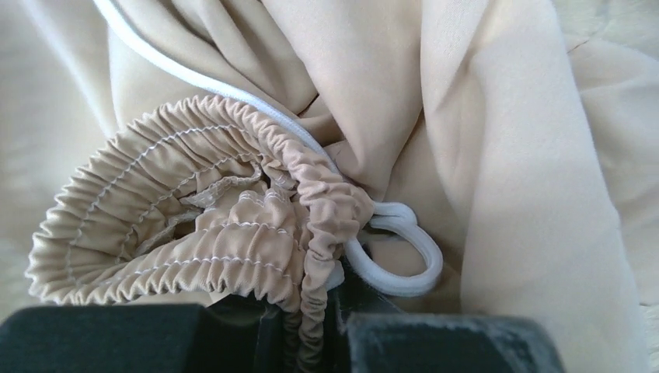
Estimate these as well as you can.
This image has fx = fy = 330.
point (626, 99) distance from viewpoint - 13.0 centimeters.
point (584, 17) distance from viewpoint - 13.2 centimeters.
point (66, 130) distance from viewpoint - 18.2 centimeters.
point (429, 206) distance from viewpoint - 12.8 centimeters.
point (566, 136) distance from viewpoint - 8.5 centimeters.
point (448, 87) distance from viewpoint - 9.8 centimeters.
